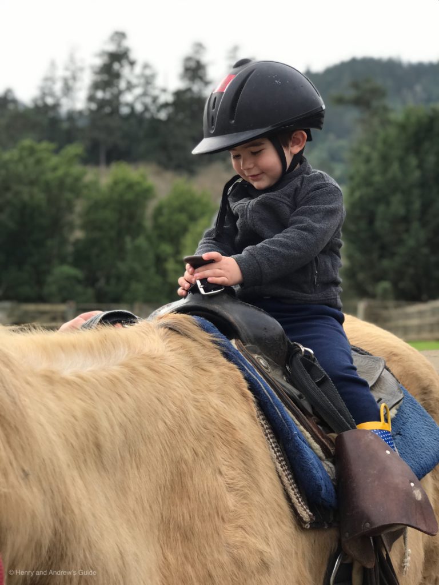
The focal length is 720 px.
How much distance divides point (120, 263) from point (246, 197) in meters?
52.9

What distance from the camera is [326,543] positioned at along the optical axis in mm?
2432

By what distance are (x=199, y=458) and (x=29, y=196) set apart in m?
55.5

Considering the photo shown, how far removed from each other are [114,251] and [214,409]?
5652cm

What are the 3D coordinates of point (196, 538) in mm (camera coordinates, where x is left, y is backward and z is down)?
(62, -1931, 663)

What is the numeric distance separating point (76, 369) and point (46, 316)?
31914mm

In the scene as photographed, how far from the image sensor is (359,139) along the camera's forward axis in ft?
185

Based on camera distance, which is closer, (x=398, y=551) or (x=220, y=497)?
(x=220, y=497)

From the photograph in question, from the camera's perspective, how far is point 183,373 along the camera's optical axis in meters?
2.20

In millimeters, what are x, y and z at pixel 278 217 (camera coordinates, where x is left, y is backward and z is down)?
(-240, -2914, -306)

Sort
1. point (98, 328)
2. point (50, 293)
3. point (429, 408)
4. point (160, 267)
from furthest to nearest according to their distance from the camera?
point (160, 267), point (50, 293), point (429, 408), point (98, 328)

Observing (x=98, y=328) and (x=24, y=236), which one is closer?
(x=98, y=328)

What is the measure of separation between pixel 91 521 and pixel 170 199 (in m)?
64.6

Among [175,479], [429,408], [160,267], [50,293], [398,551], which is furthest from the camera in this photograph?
[160,267]

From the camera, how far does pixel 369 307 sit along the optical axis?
26016mm

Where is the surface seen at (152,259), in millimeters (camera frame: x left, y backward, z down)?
(5277, -56812, -2650)

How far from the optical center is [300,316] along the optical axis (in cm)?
279

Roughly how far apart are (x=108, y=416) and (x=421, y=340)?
19.7m

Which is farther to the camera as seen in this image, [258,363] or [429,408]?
[429,408]

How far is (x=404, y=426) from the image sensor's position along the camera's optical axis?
9.55ft

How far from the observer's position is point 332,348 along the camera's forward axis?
8.86 feet

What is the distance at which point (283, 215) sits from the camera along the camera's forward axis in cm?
288

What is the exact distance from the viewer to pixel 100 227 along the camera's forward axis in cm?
5853
